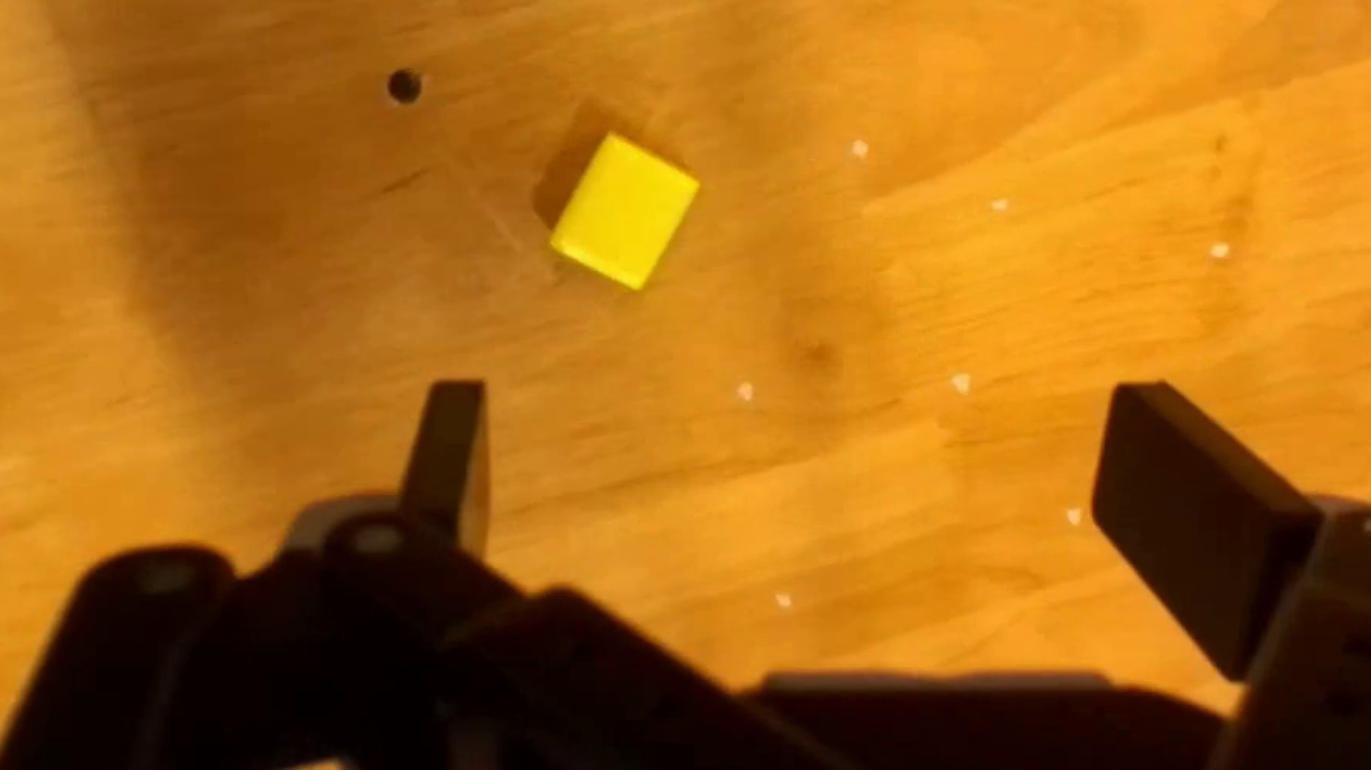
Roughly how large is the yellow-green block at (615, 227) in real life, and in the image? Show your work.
Real size ~ 3.4 cm
Opposite edges: (593, 269), (655, 155)
Size in pixels = sqrt((655 - 593)**2 + (269 - 155)**2) = 130 px
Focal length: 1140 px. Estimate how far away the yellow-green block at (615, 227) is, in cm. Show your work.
Distance from the camera = focal length * real size / size in pixels = 1140 * 3.4 / 130 = 29.8 cm
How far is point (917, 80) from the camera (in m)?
0.33
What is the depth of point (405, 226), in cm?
31.5
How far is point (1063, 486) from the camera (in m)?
0.37
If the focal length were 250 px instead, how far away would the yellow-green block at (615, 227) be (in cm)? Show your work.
Distance from the camera = focal length * real size / size in pixels = 250 * 3.4 / 130 = 6.5 cm
